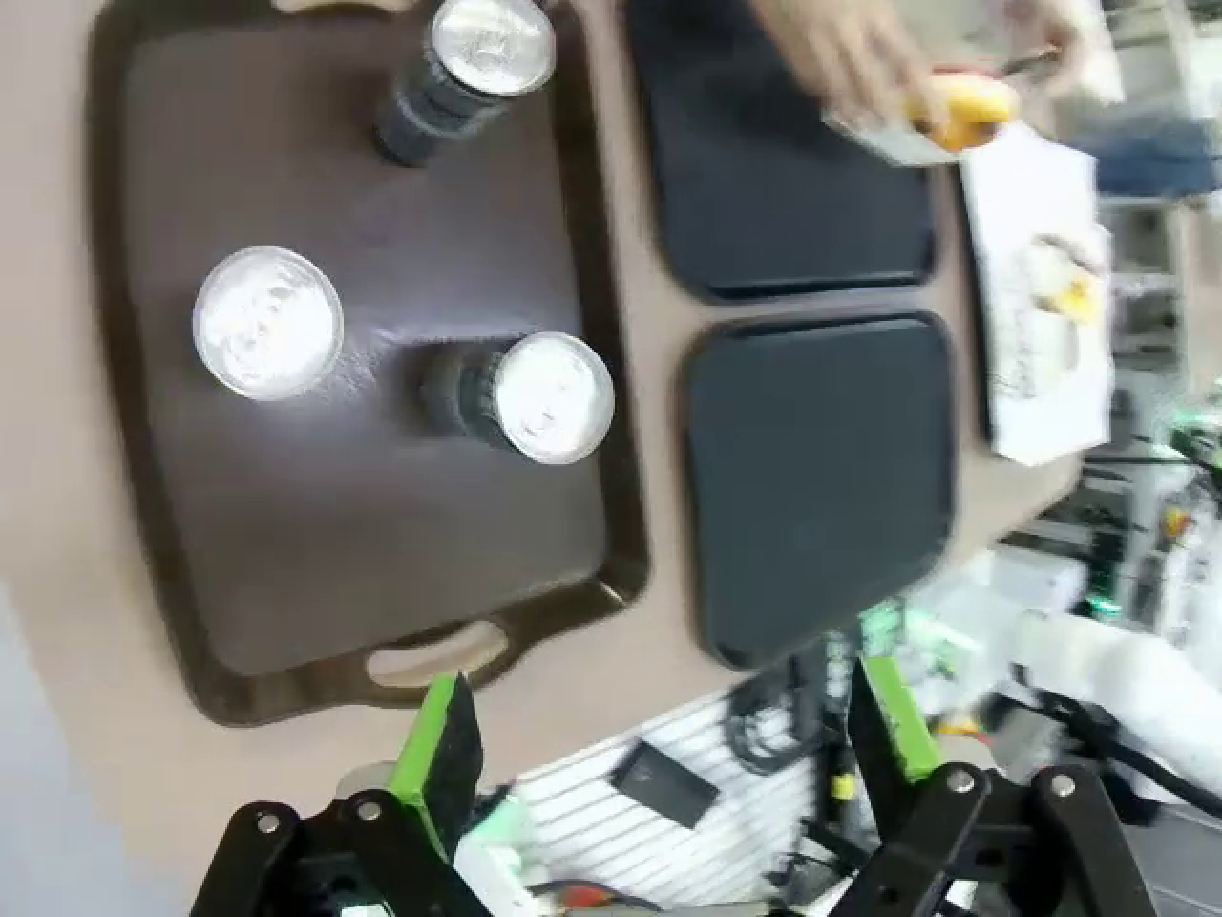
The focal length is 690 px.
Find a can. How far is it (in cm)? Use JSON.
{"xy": [531, 396], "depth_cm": 27.3}
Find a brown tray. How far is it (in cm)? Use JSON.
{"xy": [325, 533], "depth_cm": 35.1}
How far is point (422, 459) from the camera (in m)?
0.37
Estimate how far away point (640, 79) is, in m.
0.41
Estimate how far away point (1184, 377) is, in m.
2.08
